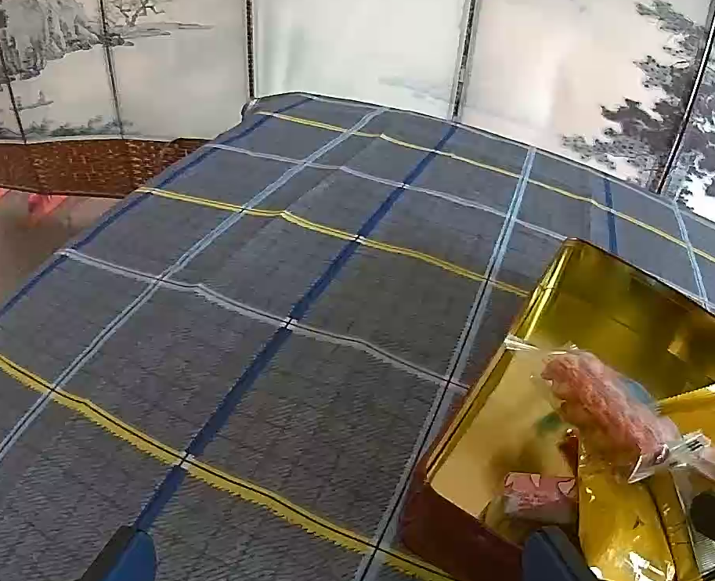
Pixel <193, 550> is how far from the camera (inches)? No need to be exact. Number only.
7
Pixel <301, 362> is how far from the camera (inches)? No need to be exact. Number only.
11
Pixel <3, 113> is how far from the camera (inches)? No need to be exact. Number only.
55
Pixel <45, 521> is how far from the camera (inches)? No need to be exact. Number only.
7
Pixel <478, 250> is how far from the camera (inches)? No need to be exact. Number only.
15
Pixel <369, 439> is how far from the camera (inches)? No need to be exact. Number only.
9
